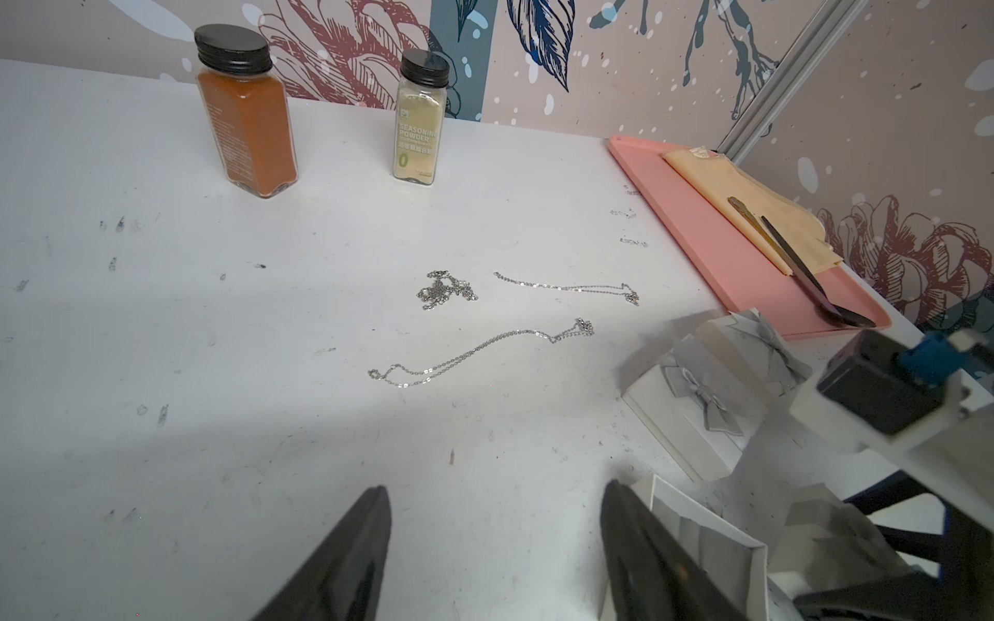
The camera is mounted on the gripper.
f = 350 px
Taken left-right from the claw, the orange jar at [243, 93] is located 17.6 cm to the left.
The gripper's remaining advance to be level with the orange jar at [243, 93] is 21.7 cm.
